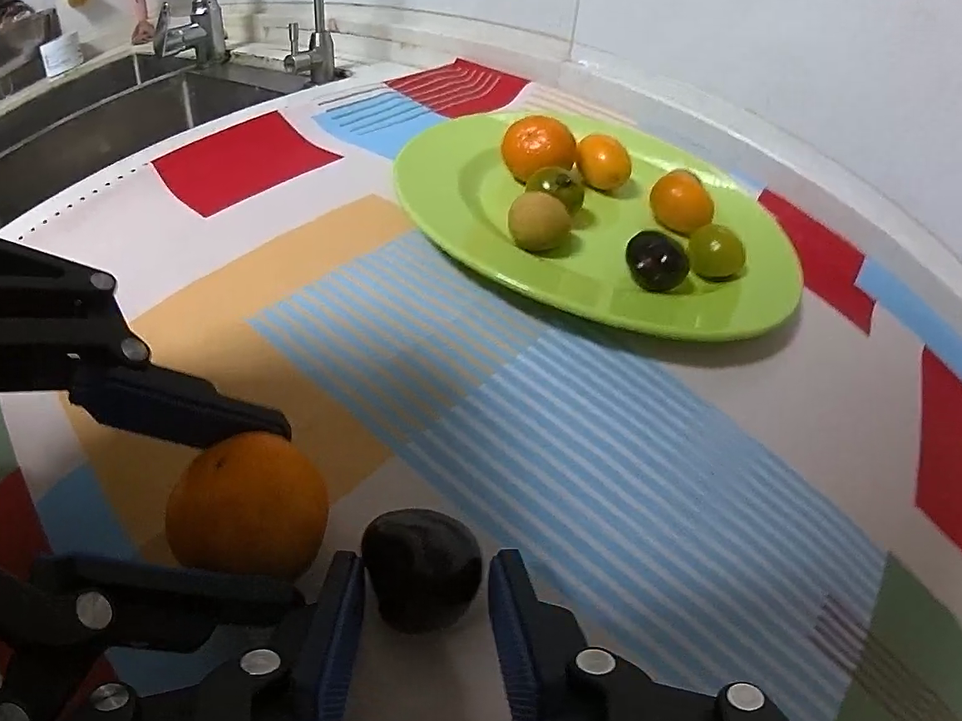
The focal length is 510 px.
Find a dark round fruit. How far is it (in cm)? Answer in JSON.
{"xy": [423, 580], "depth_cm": 10.8}
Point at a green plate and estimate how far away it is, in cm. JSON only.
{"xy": [461, 189], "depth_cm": 23.6}
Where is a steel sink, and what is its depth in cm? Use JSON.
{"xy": [86, 114], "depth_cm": 46.7}
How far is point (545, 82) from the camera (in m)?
0.344
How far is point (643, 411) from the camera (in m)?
0.169
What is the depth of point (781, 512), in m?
0.146
